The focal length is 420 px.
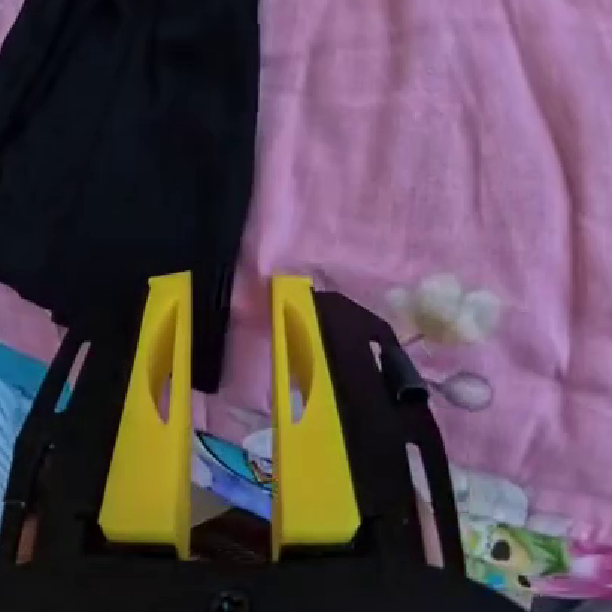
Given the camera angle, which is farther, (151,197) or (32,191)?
(32,191)

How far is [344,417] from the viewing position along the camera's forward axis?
3.15 inches

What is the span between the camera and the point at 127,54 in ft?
0.752

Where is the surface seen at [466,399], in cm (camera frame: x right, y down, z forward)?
(5.9, 3.4, 14.8)

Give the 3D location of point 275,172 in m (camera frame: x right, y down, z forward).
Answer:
(-0.013, -0.061, 0.184)

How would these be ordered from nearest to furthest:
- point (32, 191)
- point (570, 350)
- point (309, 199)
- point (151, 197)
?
point (570, 350) < point (309, 199) < point (151, 197) < point (32, 191)

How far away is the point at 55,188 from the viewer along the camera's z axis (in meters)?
0.251

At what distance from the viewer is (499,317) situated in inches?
5.58

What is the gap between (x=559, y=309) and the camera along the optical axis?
133 millimetres

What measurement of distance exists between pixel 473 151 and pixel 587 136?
0.045 metres

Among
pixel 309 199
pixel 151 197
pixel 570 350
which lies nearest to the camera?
pixel 570 350

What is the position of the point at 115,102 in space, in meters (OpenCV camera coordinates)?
(-0.119, -0.131, 0.230)

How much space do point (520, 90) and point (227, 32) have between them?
150 mm

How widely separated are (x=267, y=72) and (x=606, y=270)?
17.5cm

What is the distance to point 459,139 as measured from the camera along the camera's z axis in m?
0.151

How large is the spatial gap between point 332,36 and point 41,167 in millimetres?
229

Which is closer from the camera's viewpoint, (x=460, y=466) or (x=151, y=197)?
(x=460, y=466)

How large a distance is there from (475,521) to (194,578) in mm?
148

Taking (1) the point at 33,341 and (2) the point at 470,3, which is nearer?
(2) the point at 470,3

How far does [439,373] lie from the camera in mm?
152

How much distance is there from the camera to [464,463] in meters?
0.153

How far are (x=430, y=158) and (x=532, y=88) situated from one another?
0.051 m

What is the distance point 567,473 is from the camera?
0.441 ft
